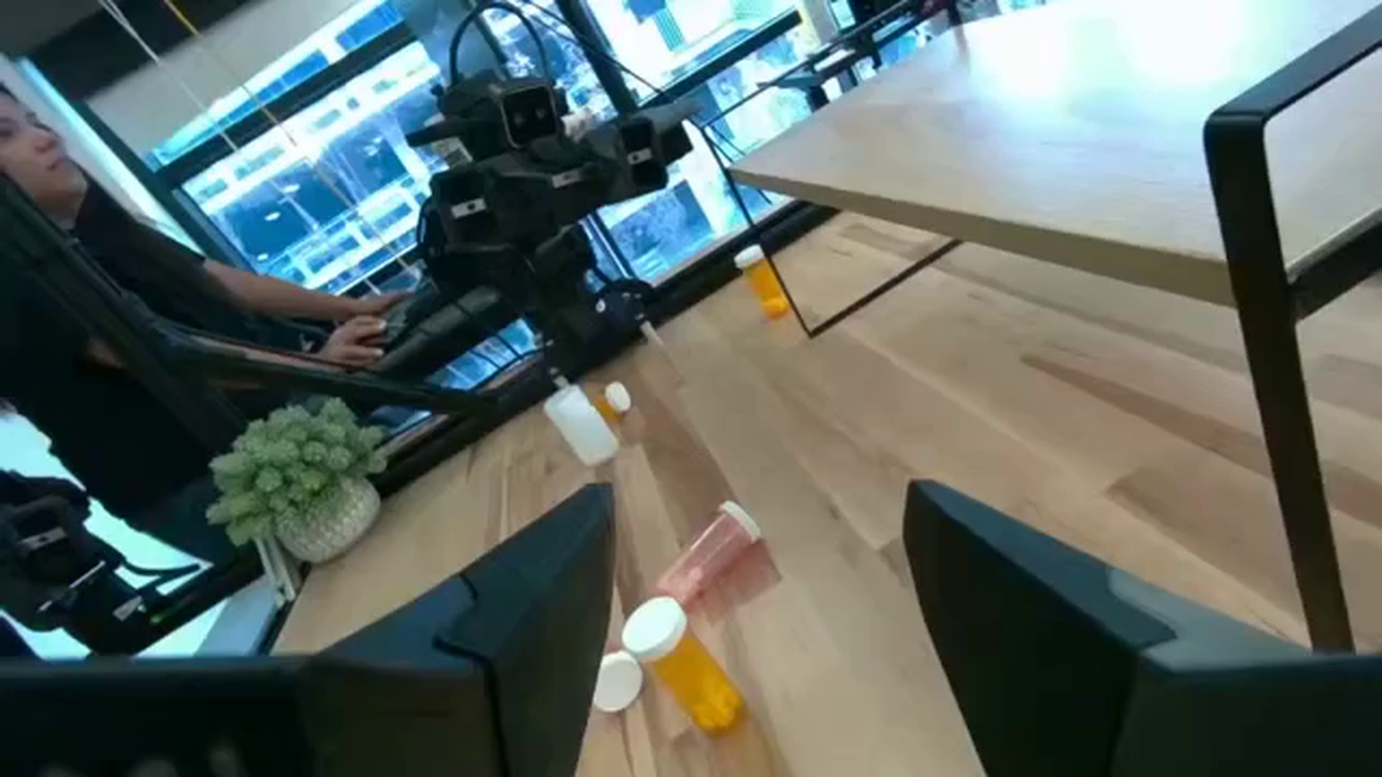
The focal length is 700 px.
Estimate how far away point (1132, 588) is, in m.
0.070
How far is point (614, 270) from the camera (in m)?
0.808
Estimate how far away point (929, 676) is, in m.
0.266
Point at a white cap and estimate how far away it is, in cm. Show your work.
Pixel: (655, 626)
Edge pixels: (632, 652), (679, 605)
Apparent size = √((679 - 632)² + (652 - 605)²) = 66 px
True size ≈ 2.5 cm
Distance = focal length × true size / apparent size = 700 × 2.5 / 66 = 26.5 cm
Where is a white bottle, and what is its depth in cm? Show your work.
Pixel: (568, 409)
Edge pixels: (557, 391), (606, 460)
Apparent size = √((606 - 557)² + (460 - 391)²) = 85 px
True size ≈ 6.7 cm
Distance = focal length × true size / apparent size = 700 × 6.7 / 85 = 55.2 cm
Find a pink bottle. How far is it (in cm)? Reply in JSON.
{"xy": [730, 532], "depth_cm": 38.3}
